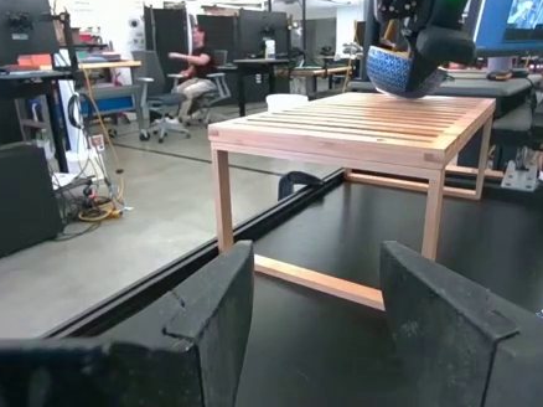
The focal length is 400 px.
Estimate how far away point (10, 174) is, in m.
2.217
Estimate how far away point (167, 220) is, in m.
2.771
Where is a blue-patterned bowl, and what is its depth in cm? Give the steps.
Position in the image: (389, 63)
Edges: (399, 96), (408, 59)
Span in the image = √((408 - 399)² + (96 - 59)²) = 38 px
Real span ≈ 5.2 cm
Depth = focal length · real span / span in the image = 400 · 5.2 / 38 = 54.7 cm
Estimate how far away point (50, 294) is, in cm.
195.7
